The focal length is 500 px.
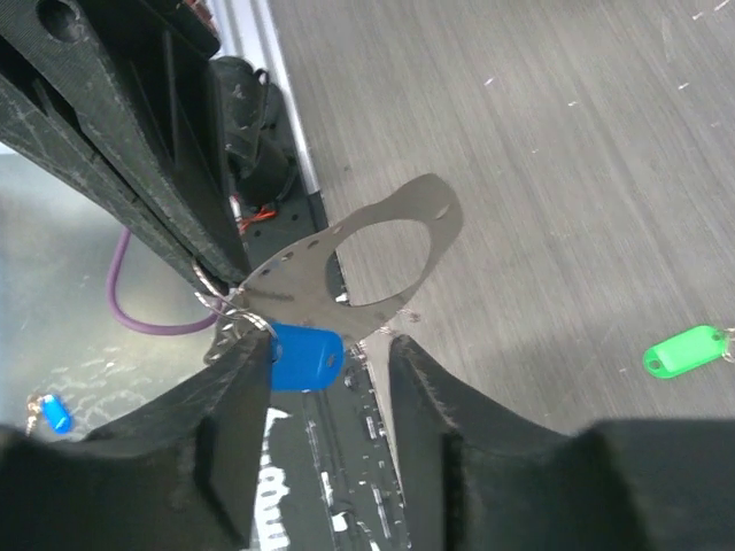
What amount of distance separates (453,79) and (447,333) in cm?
21.8

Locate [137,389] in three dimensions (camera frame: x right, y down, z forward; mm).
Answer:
(-225, 112, 470)

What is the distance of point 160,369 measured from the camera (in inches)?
18.37

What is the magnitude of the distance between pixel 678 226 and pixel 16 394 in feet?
2.123

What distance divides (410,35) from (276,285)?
0.381 m

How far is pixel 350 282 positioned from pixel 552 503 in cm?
38.1

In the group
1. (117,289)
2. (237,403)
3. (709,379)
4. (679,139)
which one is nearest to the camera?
(237,403)

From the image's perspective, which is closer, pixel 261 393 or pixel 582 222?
pixel 261 393

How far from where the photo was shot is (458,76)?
1.416ft

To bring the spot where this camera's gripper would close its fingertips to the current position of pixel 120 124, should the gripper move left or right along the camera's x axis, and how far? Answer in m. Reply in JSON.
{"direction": "left", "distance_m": 0.051}

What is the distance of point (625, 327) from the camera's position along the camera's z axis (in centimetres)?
34.8

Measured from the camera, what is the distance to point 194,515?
0.064m

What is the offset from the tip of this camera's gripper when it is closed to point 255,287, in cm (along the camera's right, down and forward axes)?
(-2.3, -1.6, 0.1)

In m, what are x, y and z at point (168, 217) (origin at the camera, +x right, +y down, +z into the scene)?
(-0.055, -0.016, 0.134)

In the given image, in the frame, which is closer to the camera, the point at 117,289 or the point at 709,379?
the point at 709,379

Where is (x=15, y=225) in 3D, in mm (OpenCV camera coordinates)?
(-434, -62, 585)

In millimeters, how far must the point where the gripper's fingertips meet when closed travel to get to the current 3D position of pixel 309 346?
13

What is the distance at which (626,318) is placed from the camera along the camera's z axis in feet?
1.148

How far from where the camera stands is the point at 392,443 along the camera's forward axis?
381mm

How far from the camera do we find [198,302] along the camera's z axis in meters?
0.470

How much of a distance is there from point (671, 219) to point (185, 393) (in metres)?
0.363

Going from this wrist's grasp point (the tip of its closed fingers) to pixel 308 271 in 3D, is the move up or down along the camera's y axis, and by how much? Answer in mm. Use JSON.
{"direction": "up", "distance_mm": 21}

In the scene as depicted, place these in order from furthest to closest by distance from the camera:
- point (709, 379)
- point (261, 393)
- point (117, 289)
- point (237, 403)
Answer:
point (117, 289) > point (709, 379) > point (261, 393) > point (237, 403)

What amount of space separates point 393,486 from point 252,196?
0.265 meters

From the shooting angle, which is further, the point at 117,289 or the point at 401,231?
the point at 117,289

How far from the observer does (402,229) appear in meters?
0.419

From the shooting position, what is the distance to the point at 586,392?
13.68 inches
